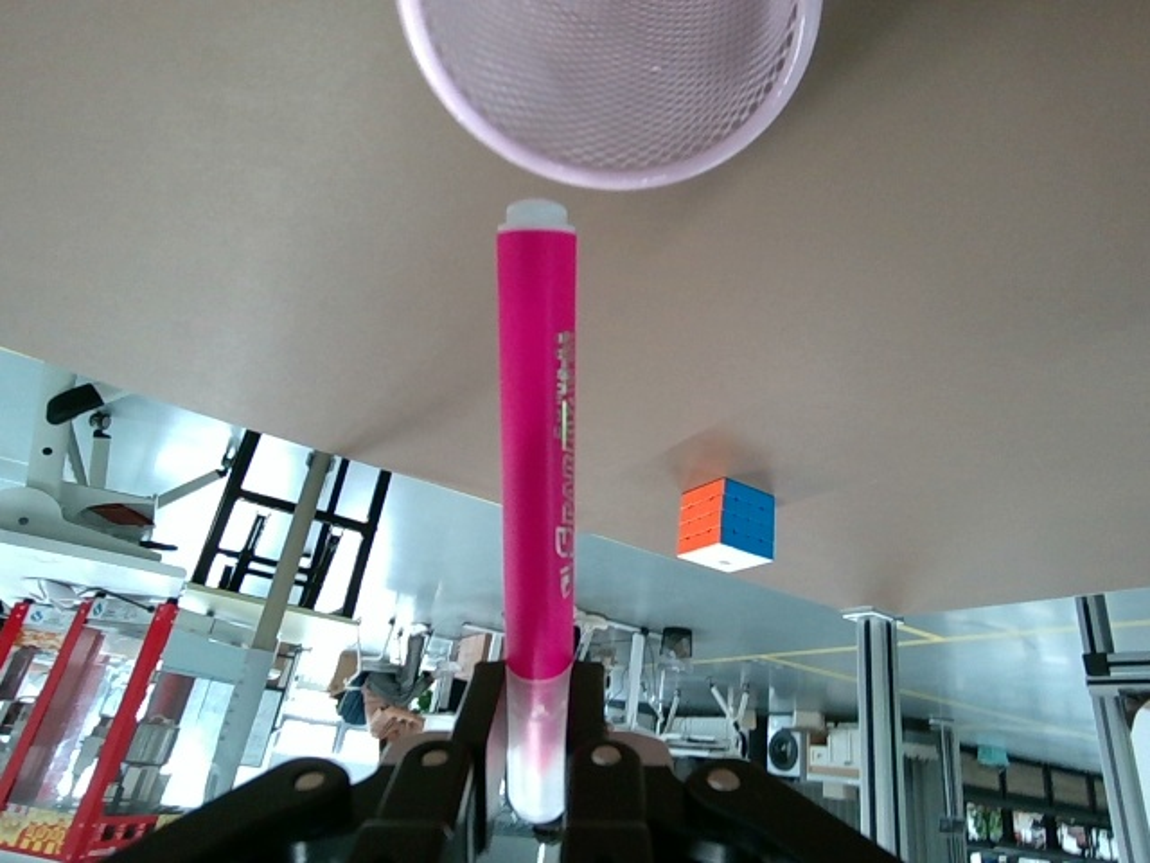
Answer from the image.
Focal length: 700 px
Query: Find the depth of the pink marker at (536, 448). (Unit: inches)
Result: 5.2 in.
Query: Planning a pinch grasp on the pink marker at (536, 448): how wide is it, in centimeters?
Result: 1.4 cm.
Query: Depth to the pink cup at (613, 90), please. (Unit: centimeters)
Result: 18.7 cm.
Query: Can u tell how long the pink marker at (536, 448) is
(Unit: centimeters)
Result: 12.8 cm.
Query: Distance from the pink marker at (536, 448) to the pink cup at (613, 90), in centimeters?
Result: 11.2 cm.
